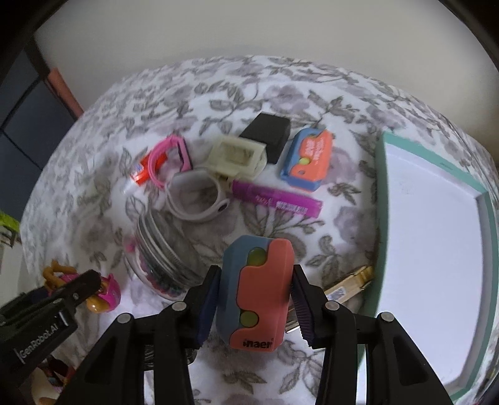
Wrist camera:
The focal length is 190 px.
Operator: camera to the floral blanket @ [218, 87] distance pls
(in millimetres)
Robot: 277 mm
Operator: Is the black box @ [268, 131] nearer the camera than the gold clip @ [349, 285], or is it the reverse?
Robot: the gold clip
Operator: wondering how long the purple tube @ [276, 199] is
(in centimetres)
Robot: 8.3 cm
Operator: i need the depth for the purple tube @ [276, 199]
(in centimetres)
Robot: 16.3 cm
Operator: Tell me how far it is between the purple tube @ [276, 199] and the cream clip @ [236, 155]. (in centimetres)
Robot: 5.8 cm
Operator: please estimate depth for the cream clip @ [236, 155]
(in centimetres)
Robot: 17.7 cm
